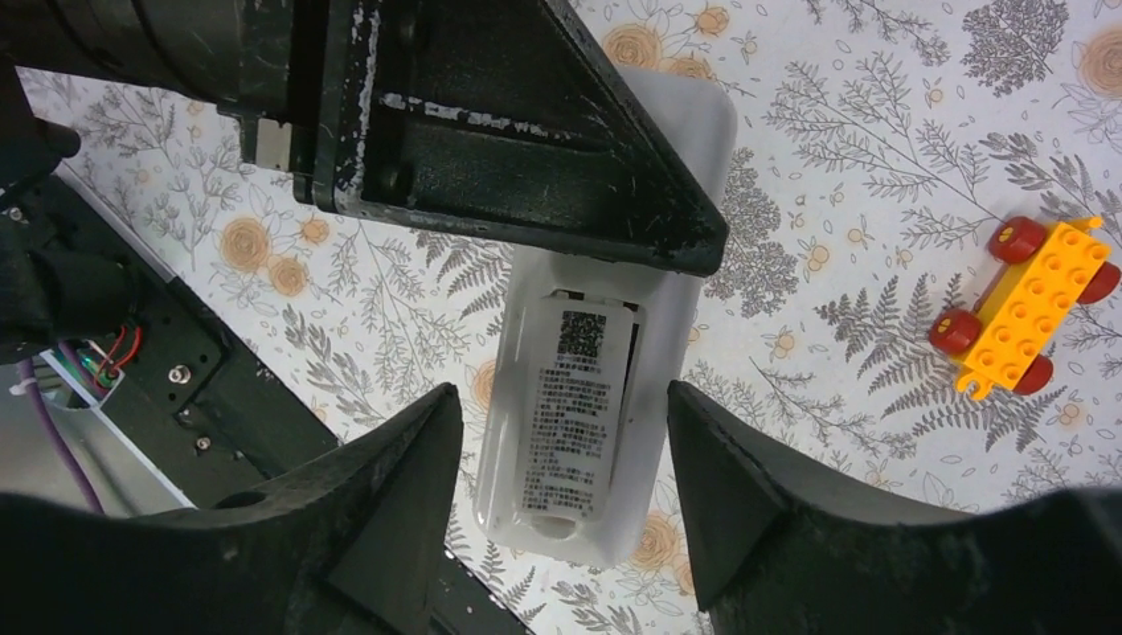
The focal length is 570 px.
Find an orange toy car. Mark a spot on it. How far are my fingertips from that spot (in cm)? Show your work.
Where the fingertips would meet: pixel (563, 394), depth ≈ 14.9 cm
Orange toy car: pixel (1057, 274), depth ≈ 32.2 cm
Forward = object depth − fingertip depth = 32.2 − 14.9 = 17.3 cm
Right of the fingertips ≈ 28.1 cm
Down from the fingertips ≈ -4.6 cm
Distance = √(forward² + right² + down²) = √(17.3² + 28.1² + (-4.6)²) = 33.3 cm
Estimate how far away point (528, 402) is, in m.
0.145
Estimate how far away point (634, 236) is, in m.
0.126
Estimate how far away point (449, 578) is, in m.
0.413
